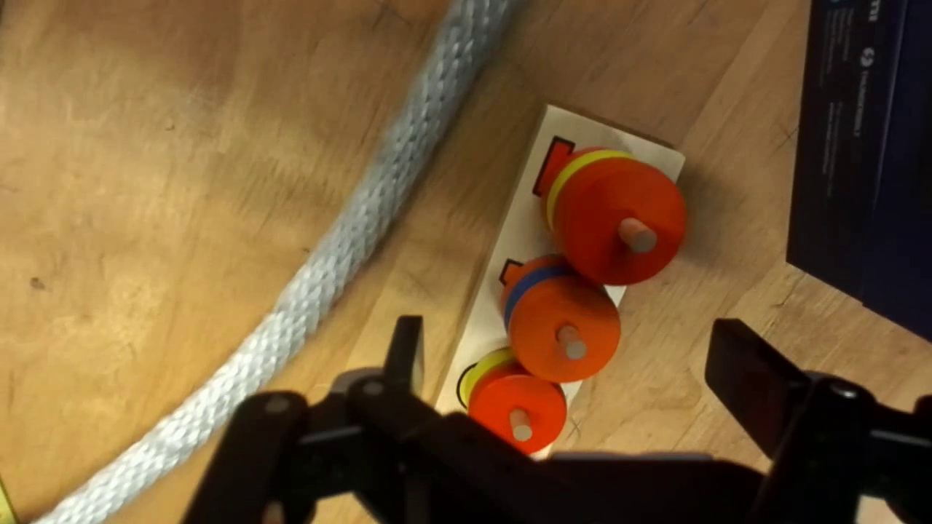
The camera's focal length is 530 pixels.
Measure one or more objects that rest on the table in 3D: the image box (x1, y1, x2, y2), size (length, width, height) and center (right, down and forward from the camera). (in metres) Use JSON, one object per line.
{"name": "wooden stacking peg toy", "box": [536, 142, 686, 285], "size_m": [0.036, 0.036, 0.062], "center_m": [0.044, -0.018, 0.174]}

